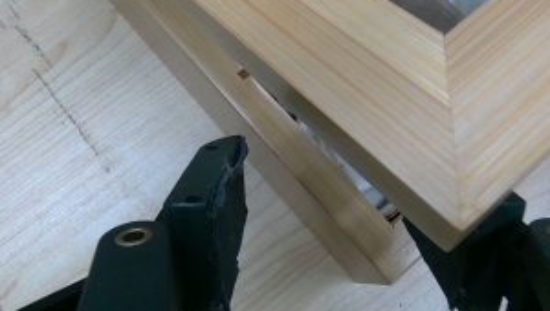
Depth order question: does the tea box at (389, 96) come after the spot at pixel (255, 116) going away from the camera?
No
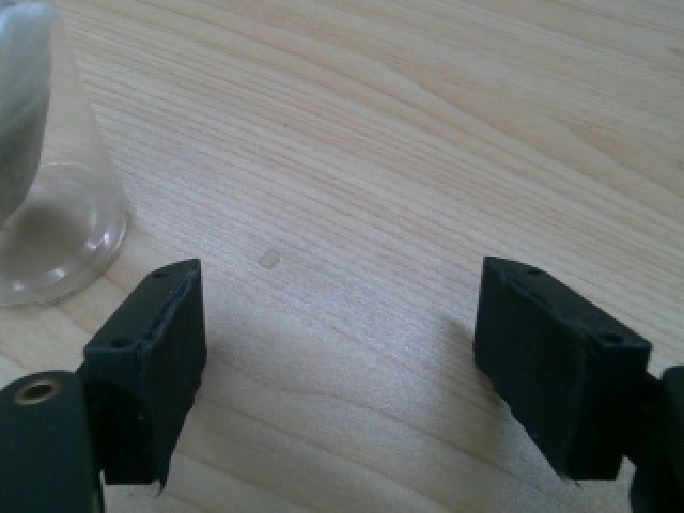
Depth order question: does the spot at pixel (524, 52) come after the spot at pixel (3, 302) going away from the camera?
Yes
